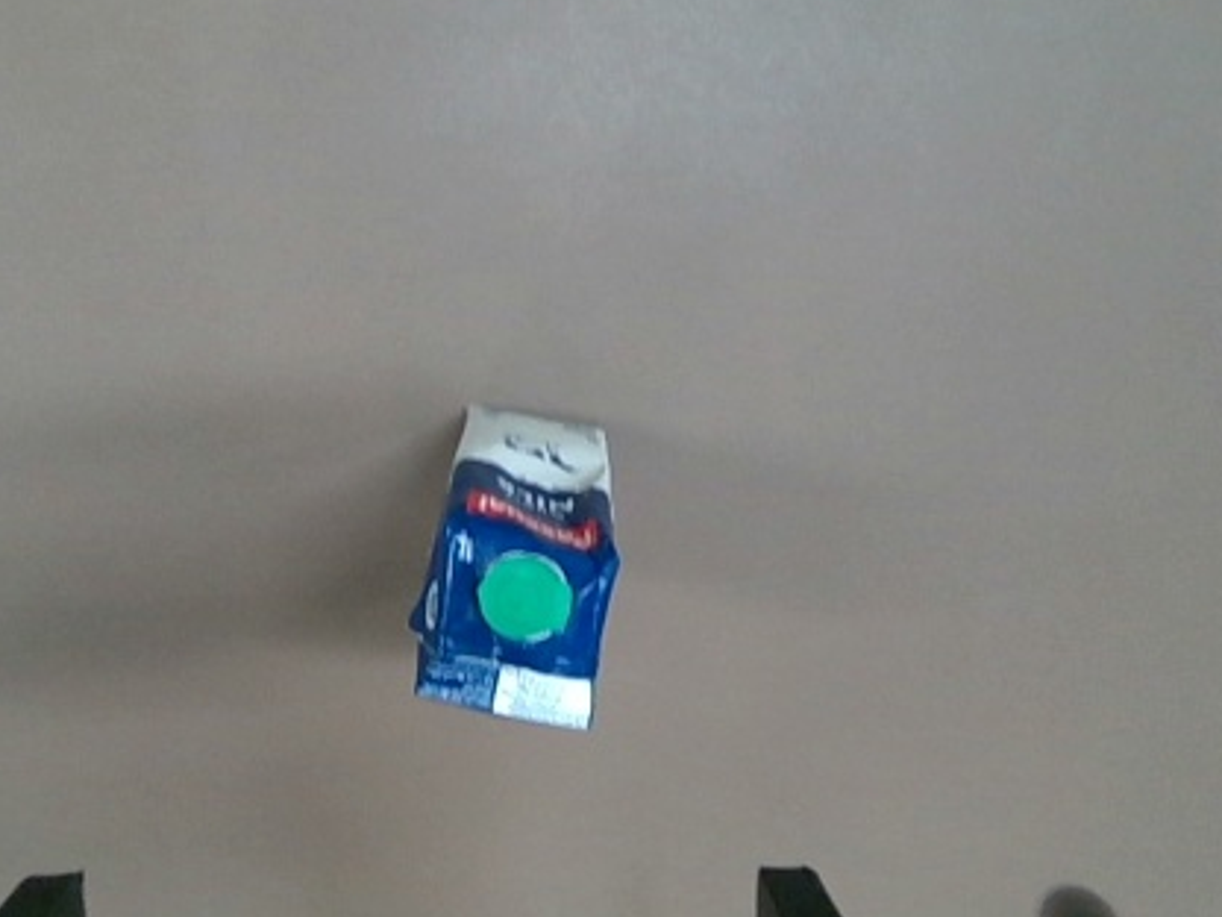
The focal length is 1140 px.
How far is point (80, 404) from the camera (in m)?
0.616
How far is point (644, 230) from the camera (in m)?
0.590
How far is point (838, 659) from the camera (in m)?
0.648
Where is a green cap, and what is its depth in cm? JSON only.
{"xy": [527, 595], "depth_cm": 43.3}
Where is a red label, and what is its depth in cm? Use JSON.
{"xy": [580, 536], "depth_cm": 47.6}
